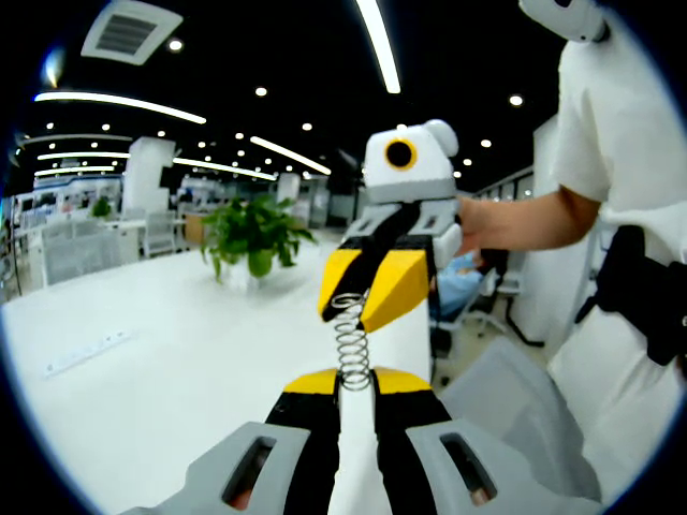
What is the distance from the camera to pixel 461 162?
476.9cm

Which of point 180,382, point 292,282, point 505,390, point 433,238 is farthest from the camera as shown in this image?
point 292,282

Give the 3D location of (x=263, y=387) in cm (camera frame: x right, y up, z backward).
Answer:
(-13.8, -19.7, -29.9)

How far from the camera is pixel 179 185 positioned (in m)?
2.822

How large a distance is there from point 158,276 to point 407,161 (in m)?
0.890

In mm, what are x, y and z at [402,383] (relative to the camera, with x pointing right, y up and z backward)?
(21, -52, -86)

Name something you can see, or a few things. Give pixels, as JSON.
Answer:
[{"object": "thin steel coil spring", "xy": [352, 347]}]

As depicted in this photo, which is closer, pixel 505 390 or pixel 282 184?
pixel 505 390

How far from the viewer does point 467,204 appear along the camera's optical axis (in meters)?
0.211

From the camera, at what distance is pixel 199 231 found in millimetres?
3532

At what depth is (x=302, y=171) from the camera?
17.882ft

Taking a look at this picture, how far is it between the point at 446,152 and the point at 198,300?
2.141ft

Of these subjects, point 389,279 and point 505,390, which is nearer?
point 389,279

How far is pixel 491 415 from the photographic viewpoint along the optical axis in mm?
197

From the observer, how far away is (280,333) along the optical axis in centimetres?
46.8

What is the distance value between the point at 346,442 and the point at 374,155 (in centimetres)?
32.6

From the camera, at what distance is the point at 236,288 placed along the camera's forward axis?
0.666m

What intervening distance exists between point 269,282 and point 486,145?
15.271 ft
